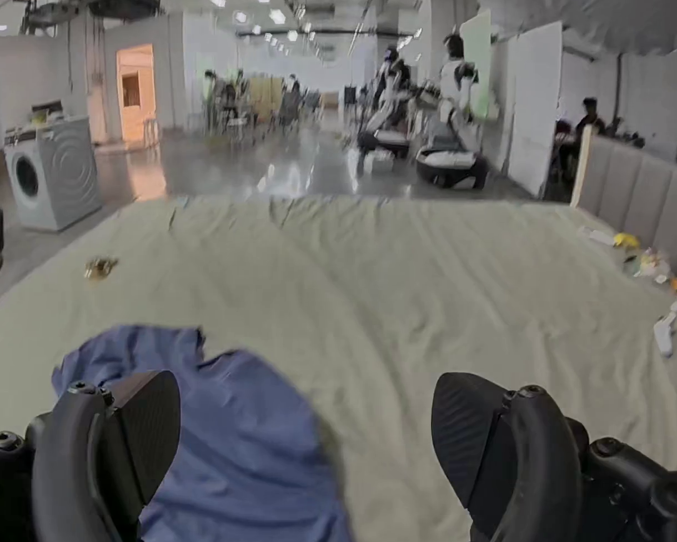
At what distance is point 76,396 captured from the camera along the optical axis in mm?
63

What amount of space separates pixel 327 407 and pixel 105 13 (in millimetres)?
8073

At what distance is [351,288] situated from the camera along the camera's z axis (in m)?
0.654

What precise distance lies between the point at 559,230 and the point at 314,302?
0.938m

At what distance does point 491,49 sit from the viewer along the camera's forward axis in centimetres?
332.0

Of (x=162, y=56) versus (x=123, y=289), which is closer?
(x=123, y=289)

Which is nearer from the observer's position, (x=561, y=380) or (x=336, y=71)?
(x=561, y=380)

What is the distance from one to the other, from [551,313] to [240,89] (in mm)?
6539

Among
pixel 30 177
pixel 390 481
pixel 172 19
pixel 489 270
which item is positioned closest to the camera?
pixel 390 481

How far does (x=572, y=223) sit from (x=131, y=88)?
8257 mm

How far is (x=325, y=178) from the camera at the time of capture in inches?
127.88

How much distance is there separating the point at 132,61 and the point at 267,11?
349.0 centimetres

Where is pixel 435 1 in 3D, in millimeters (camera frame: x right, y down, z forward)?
(2032, -5013, 4367)

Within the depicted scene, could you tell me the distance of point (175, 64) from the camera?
5.259 meters

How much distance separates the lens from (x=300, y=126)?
6413 millimetres

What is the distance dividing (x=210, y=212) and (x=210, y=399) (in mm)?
776

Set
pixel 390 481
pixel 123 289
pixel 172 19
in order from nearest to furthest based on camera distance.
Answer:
pixel 390 481 → pixel 123 289 → pixel 172 19

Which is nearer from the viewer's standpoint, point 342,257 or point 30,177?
point 342,257

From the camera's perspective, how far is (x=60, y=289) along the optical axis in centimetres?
55.6

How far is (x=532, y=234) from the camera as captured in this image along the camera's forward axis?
93.7 centimetres

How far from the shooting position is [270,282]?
0.657 m

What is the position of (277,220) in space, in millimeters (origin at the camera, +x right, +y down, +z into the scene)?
(-186, -154, 950)

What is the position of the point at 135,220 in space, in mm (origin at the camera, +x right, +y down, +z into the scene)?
(-689, -158, 920)
